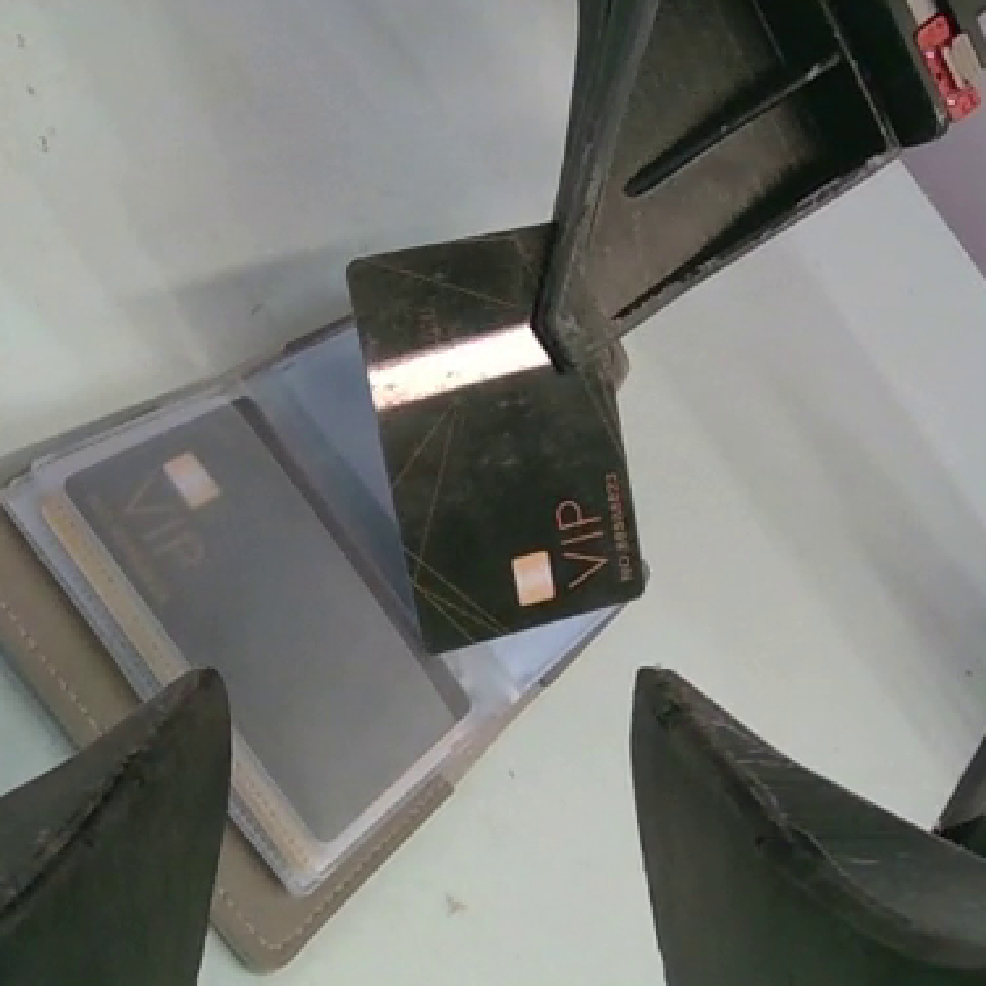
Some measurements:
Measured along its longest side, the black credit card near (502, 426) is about 0.083 metres.
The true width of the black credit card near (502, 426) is 0.051 metres.
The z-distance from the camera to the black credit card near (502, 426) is 0.237 metres.
